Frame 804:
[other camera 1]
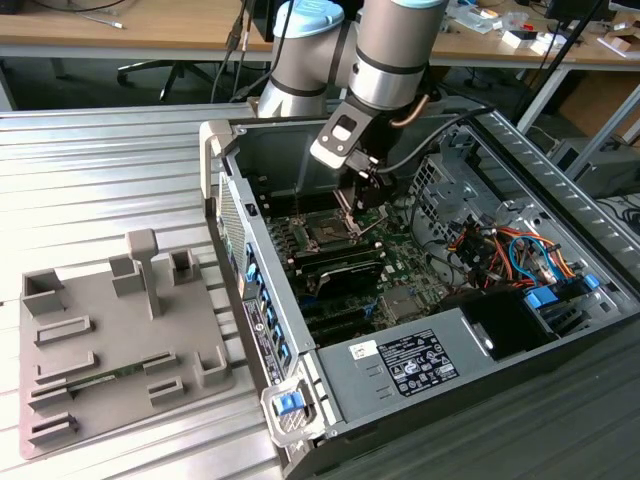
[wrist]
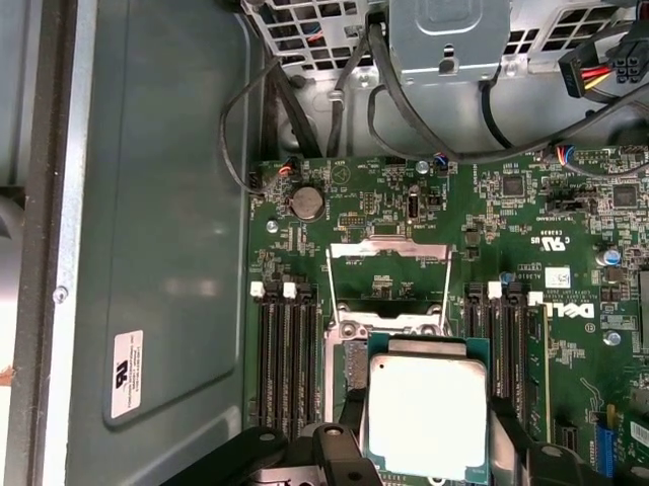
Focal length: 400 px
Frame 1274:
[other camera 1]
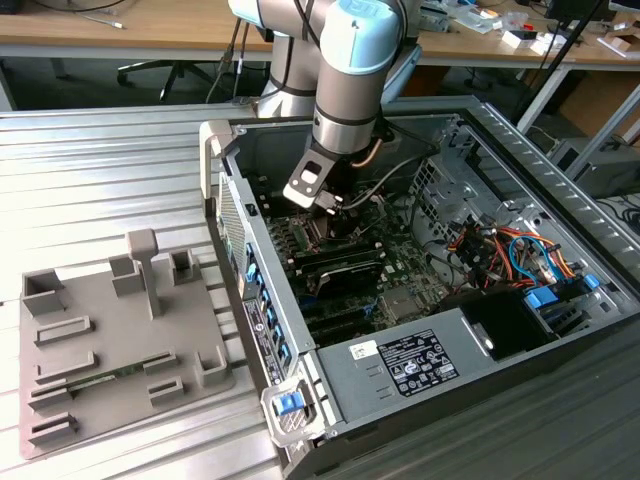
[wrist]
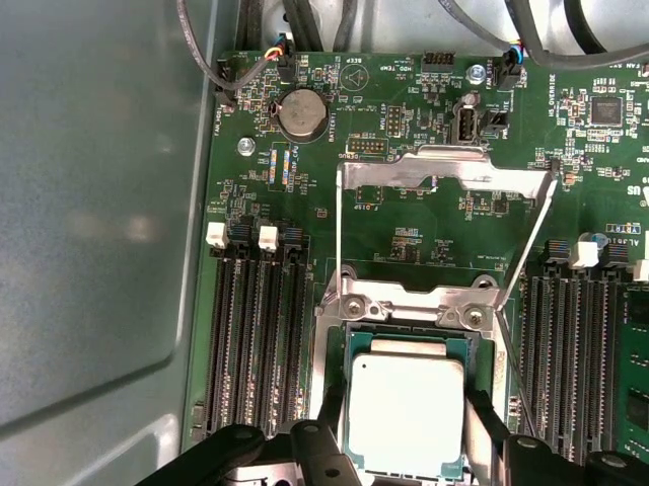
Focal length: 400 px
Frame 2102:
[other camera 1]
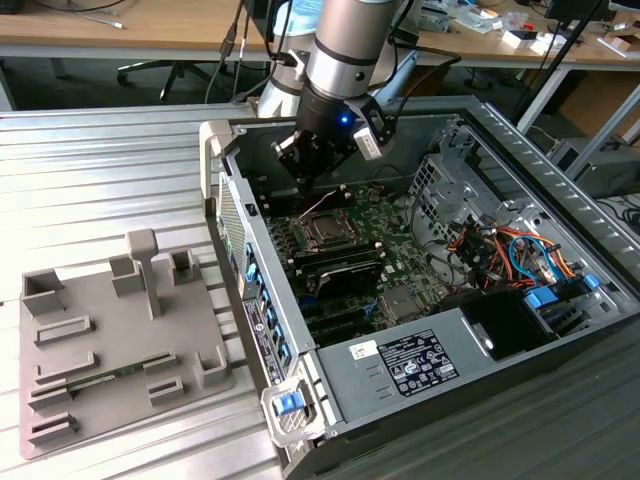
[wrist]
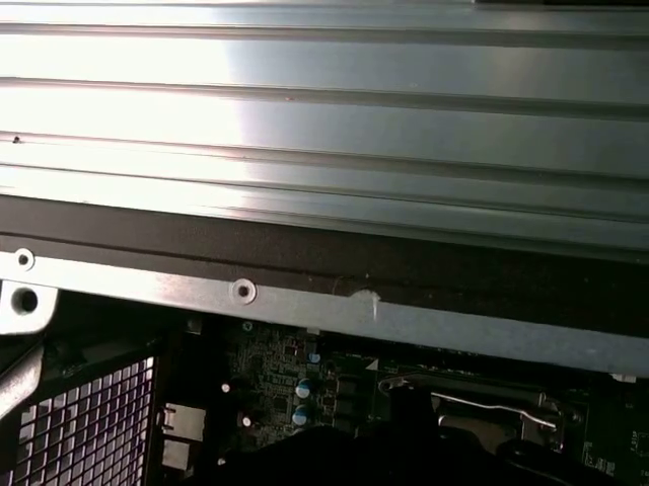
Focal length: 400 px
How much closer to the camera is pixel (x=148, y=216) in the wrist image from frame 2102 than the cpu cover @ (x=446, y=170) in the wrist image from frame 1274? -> 3.0cm
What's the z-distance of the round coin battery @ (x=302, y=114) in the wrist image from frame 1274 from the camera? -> 16.5cm
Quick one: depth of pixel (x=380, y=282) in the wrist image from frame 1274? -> 15.0cm
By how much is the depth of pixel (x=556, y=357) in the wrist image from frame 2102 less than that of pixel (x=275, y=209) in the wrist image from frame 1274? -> 10.3cm
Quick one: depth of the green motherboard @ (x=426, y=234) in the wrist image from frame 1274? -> 16.2cm
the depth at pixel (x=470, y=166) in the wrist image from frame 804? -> 23.9cm
